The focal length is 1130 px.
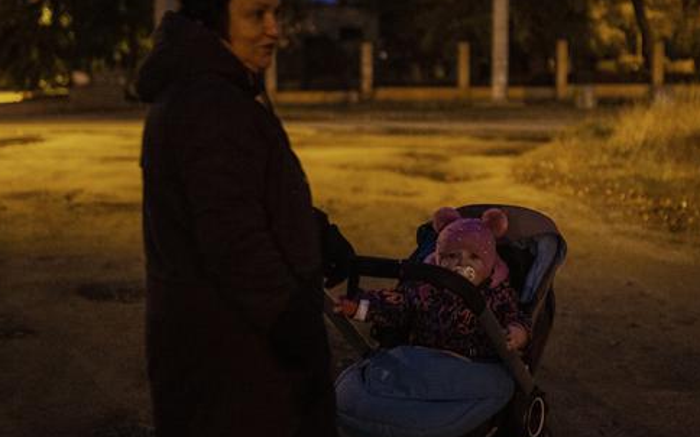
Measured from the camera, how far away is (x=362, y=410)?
10.6ft

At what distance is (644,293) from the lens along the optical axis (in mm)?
8056

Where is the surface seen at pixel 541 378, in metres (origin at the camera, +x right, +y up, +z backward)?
(1.01, -0.85, -5.91)

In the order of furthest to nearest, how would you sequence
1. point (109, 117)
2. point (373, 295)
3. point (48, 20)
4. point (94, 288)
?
point (48, 20)
point (109, 117)
point (94, 288)
point (373, 295)

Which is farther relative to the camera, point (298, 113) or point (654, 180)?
point (298, 113)

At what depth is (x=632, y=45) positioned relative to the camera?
1985 inches

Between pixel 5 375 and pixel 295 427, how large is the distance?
368cm

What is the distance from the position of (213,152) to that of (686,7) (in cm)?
3476

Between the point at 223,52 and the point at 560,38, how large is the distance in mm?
35913

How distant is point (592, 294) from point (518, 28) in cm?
2981

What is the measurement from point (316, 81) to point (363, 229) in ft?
99.2

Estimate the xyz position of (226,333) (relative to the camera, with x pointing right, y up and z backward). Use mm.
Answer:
(-287, -267, -2630)

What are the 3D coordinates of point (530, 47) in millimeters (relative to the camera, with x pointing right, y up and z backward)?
(6275, 5970, -39061)

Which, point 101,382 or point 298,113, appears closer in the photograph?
point 101,382

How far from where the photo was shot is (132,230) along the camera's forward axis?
10711 millimetres

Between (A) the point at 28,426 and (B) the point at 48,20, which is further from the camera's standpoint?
(B) the point at 48,20

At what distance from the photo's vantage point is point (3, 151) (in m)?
18.8

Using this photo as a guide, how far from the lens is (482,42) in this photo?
122 ft

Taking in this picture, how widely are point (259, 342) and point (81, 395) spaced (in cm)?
325

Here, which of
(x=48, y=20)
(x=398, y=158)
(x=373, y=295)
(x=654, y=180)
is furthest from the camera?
(x=48, y=20)

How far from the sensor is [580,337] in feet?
22.3

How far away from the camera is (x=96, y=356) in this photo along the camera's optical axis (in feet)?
20.8

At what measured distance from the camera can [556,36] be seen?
125ft
